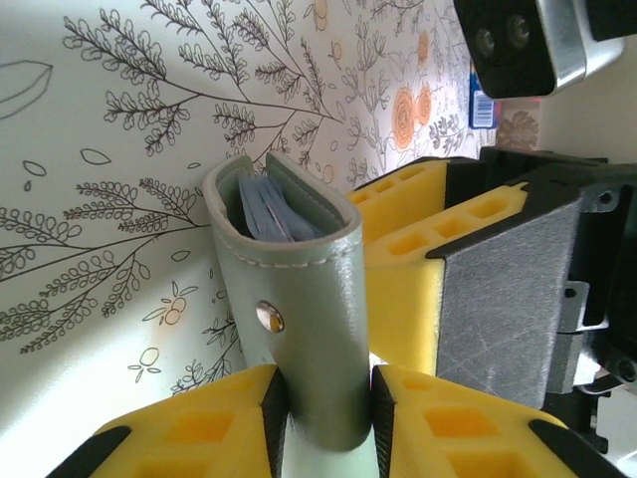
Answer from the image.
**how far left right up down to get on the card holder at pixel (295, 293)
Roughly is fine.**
1 centimeter to the left, 3 centimeters up

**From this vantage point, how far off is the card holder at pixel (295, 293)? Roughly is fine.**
7 centimeters

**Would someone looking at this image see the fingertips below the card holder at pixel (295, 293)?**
yes

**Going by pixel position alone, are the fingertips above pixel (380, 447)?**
yes

